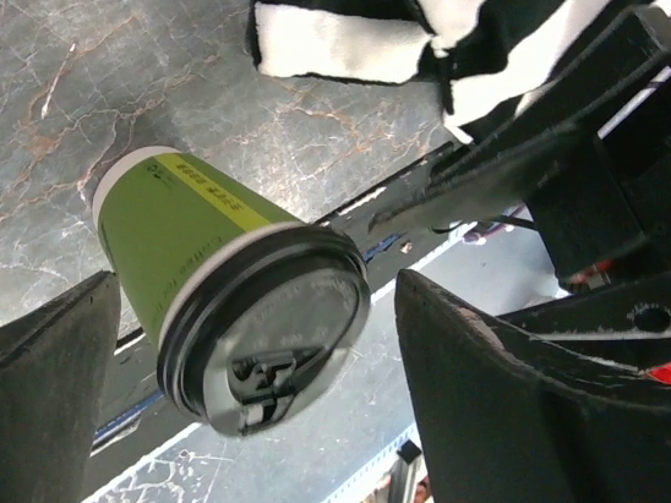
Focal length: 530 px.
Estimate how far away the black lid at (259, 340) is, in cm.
19.2
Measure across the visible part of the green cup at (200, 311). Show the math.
Real span ≈ 8.0 cm
Edges: (161, 386), (261, 197)
Span in pixels = √((261 - 161)² + (386 - 197)²) = 214 px
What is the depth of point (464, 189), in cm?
21.0
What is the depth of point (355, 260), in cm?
20.3
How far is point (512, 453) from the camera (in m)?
0.080
